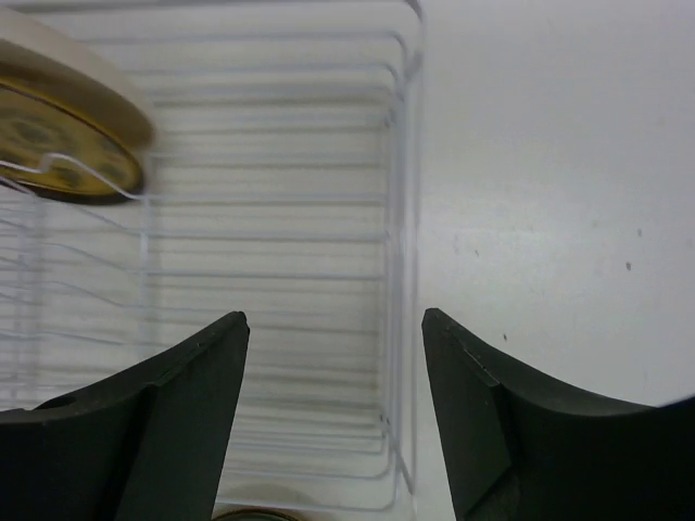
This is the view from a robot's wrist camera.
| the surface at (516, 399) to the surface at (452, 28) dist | 33 centimetres |
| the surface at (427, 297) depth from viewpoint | 33 centimetres |
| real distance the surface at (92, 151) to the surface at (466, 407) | 29 centimetres |
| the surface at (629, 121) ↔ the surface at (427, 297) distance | 20 centimetres |
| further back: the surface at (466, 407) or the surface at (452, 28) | the surface at (452, 28) |
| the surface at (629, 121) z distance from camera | 31 centimetres |
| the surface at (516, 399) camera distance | 7 centimetres |
